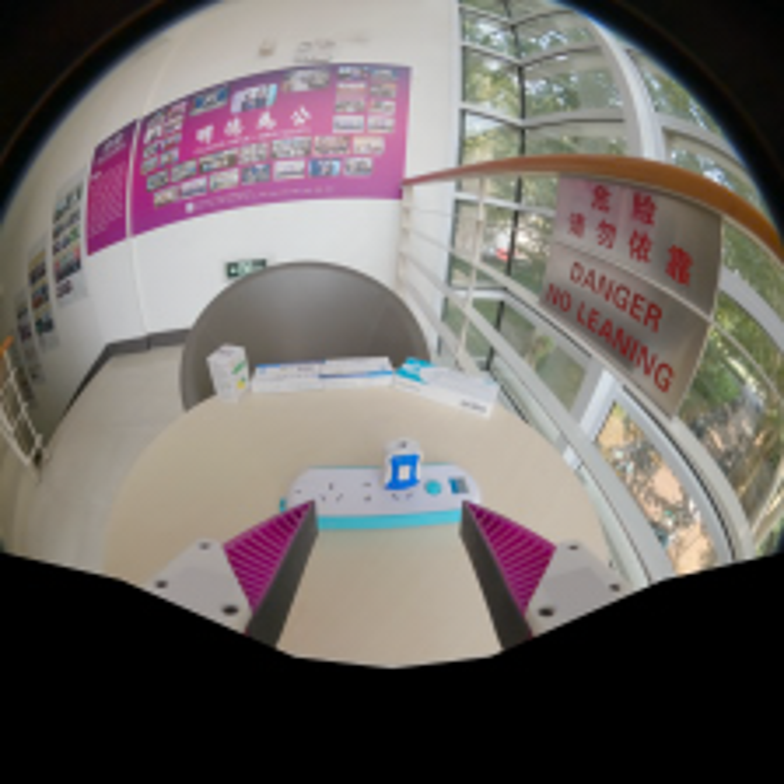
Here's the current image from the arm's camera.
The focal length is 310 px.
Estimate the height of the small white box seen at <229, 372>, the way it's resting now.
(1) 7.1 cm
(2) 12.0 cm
(1) 7.1 cm
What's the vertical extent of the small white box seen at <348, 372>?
1.7 cm
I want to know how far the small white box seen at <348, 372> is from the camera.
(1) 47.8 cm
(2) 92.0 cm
(1) 47.8 cm
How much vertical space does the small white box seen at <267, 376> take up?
1.5 cm
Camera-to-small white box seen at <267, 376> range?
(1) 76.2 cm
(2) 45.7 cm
(2) 45.7 cm
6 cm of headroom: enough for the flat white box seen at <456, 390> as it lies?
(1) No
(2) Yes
(2) Yes
